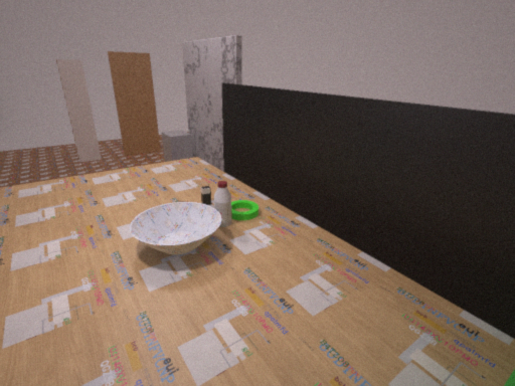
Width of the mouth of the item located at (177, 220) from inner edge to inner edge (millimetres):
241
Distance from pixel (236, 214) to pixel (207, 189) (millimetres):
165
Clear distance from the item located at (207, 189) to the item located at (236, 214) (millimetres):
77
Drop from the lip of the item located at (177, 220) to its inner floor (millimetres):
69
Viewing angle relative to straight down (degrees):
67
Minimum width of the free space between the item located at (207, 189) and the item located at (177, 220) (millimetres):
129
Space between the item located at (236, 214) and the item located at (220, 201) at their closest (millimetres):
12
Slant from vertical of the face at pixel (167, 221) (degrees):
44
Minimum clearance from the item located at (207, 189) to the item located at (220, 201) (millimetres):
122
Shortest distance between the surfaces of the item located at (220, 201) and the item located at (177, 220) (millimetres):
20
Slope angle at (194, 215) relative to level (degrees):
47
